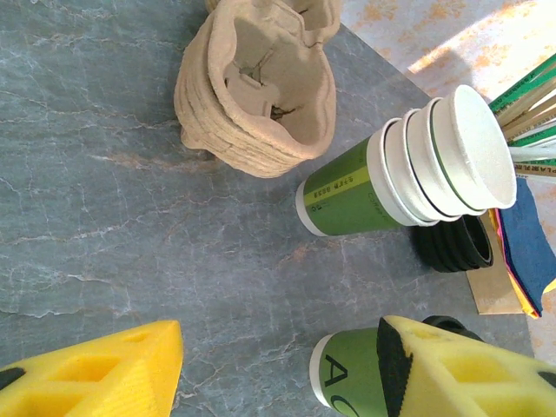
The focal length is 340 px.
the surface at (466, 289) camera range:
50.2 centimetres
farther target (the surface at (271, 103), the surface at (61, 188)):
the surface at (271, 103)
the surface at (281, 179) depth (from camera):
32.7 centimetres
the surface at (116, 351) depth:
7.3 centimetres
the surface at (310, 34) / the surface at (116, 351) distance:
27.0 centimetres
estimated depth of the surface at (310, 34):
27.2 centimetres
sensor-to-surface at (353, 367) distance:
24.8 centimetres
